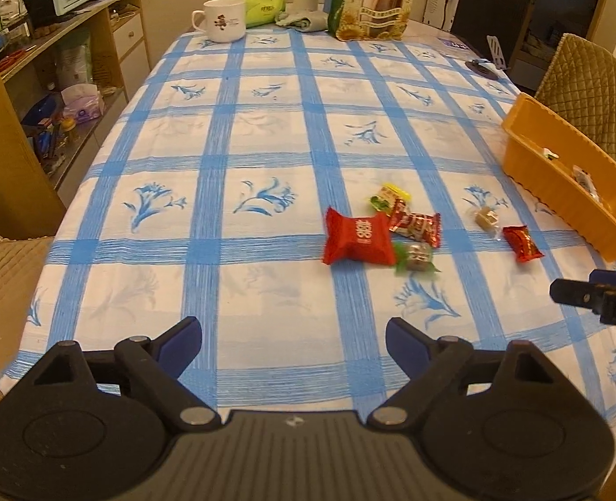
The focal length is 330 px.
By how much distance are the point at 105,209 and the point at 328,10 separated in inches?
25.44

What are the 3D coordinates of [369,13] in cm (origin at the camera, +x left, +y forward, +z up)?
(-13.4, 54.4, 48.6)

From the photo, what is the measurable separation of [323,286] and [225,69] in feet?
1.346

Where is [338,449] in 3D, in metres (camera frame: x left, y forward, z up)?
(-0.006, 0.052, -0.036)

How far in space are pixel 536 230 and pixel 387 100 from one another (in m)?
0.277

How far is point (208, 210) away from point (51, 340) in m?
0.185

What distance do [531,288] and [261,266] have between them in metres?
0.262

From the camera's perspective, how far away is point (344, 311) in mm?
246

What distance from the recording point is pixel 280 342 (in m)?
0.227

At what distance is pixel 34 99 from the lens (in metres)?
0.821

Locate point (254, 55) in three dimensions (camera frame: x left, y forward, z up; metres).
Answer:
(0.092, 0.503, 0.342)

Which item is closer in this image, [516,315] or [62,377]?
[62,377]

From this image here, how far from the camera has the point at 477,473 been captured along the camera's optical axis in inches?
1.63

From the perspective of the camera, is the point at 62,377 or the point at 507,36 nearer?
the point at 62,377

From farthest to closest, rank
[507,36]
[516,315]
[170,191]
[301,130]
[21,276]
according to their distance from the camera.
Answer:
[507,36]
[21,276]
[301,130]
[170,191]
[516,315]

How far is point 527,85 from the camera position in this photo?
8.119 feet

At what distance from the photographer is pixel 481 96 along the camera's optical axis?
1.665 ft

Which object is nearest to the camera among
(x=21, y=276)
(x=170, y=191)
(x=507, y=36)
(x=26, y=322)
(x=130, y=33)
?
(x=26, y=322)

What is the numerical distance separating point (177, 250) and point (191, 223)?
3.1 centimetres

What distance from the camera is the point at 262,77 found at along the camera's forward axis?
1.482 feet

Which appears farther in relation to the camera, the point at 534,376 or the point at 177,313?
the point at 177,313

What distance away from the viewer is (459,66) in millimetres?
592

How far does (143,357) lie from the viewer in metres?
0.079
